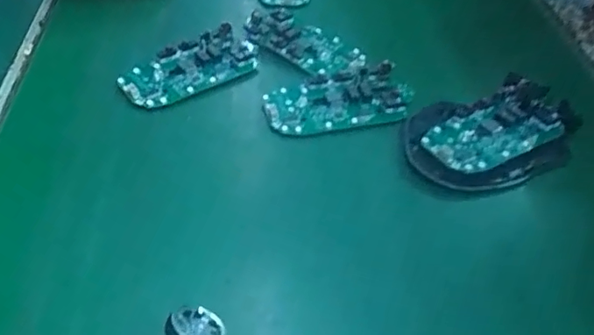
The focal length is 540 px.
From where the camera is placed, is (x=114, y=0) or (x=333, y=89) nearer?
(x=333, y=89)

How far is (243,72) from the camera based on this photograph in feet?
1.20

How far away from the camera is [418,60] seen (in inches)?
30.89

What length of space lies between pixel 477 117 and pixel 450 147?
3.5 cm

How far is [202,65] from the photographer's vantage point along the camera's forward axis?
358mm

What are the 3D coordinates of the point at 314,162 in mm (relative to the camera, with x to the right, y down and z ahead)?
(11, -3, 339)

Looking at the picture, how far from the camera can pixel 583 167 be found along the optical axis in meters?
0.33

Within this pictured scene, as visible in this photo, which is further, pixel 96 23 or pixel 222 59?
pixel 96 23

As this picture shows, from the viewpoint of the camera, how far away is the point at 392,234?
1.136ft

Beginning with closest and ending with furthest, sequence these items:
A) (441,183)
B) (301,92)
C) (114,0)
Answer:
(441,183), (301,92), (114,0)

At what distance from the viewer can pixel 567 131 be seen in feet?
1.08

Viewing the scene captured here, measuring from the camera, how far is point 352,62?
37.1 cm

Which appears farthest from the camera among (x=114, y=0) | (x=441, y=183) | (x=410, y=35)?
(x=410, y=35)

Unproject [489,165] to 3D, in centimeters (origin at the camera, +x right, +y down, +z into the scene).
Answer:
(11.1, -0.1, 30.9)

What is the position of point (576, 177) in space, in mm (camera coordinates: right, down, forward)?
(169, 6, 326)

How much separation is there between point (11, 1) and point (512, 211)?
15.08 inches

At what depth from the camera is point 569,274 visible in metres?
0.35

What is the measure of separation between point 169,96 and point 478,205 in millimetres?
200

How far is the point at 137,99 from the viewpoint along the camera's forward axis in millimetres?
330

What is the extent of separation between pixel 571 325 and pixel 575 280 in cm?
3.5

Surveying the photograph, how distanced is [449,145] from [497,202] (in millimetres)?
43

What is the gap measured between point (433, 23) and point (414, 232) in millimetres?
419
